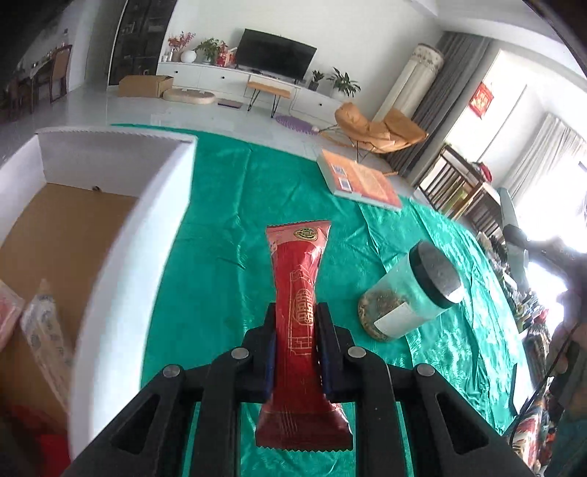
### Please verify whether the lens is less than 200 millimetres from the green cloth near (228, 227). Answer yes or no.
no

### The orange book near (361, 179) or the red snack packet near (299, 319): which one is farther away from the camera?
the orange book

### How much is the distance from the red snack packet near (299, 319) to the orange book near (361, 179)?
about 507 millimetres

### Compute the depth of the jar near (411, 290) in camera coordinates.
about 226 millimetres

